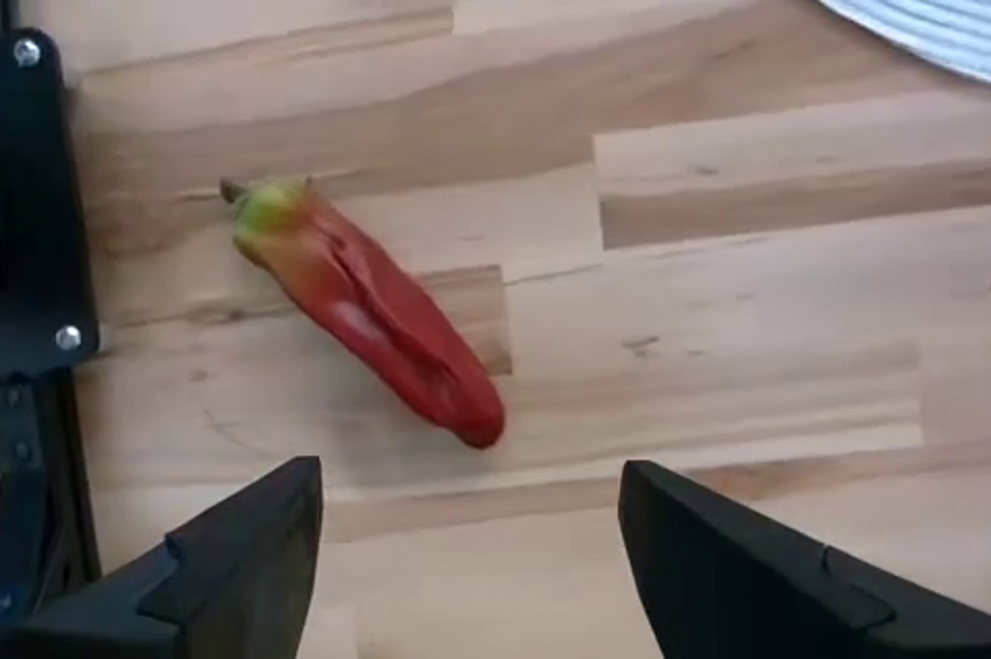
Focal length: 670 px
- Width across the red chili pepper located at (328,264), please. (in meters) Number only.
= 0.035
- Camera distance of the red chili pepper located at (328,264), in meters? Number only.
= 0.240
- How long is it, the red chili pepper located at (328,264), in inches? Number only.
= 5.0
